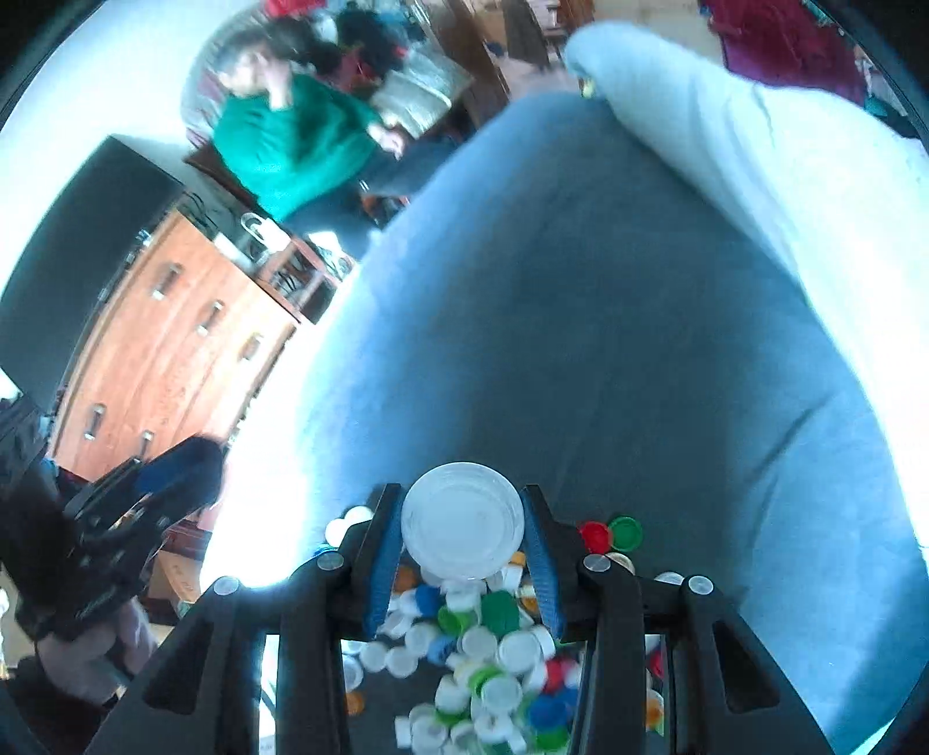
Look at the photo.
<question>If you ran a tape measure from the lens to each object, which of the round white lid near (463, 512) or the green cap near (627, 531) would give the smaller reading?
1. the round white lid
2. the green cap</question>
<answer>1</answer>
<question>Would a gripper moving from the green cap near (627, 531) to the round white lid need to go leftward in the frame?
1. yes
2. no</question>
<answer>1</answer>
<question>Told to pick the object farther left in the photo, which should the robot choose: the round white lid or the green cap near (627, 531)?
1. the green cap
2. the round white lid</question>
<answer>2</answer>
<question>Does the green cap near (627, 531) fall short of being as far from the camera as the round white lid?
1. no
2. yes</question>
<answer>1</answer>
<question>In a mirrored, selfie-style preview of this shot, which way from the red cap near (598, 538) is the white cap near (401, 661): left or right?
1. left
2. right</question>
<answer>2</answer>
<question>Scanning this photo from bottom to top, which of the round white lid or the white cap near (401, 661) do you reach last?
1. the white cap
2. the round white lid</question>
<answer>2</answer>
